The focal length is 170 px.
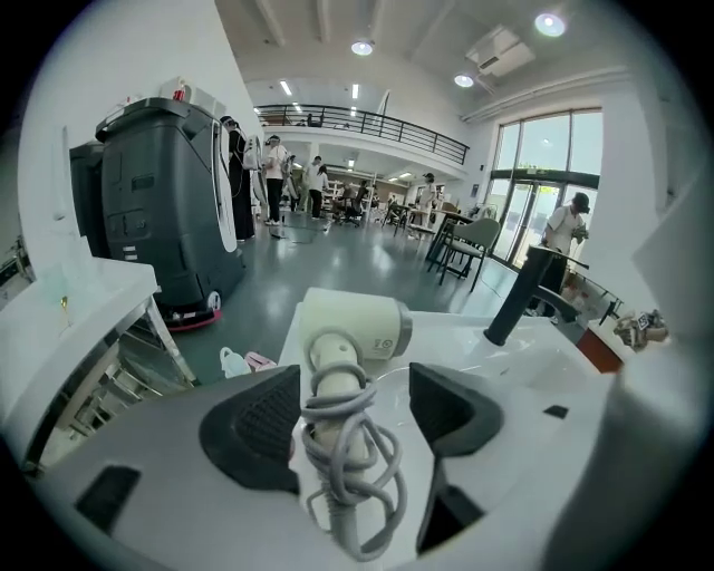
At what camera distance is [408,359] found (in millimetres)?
213

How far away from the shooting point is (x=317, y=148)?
432.8 cm

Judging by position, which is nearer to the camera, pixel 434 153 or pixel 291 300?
pixel 291 300

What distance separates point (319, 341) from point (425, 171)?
6822mm

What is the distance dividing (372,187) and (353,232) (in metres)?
2.736

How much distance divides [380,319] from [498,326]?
0.249m

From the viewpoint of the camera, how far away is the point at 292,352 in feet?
0.628

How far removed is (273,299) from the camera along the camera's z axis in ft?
3.350

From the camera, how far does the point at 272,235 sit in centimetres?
222.4

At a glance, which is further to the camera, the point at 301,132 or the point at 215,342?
the point at 301,132

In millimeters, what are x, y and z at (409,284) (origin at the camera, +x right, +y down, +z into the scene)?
(549, 5, 1624)

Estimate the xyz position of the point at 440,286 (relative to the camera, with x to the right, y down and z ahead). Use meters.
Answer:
(0.939, 0.018, 1.735)

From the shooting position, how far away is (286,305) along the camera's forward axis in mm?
1002

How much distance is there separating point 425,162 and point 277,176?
482.5 cm

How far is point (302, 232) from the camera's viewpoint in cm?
270.5

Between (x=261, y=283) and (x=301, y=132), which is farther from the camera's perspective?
(x=301, y=132)

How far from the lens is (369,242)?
2.834m
